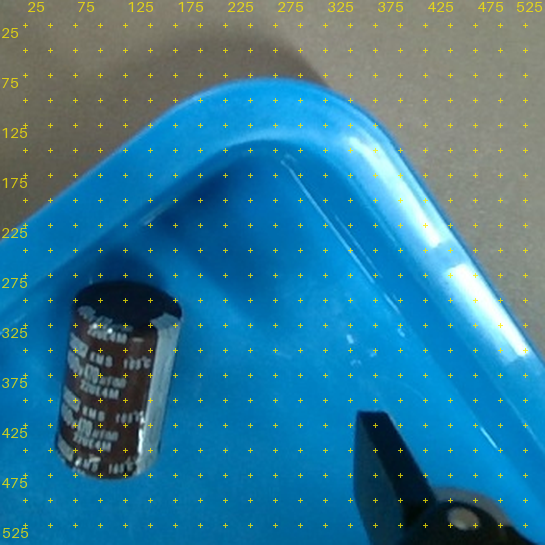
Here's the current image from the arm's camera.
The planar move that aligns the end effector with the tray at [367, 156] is 1.8 in to the right and 2.9 in up.
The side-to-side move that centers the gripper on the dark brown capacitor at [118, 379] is 0.5 in to the left.
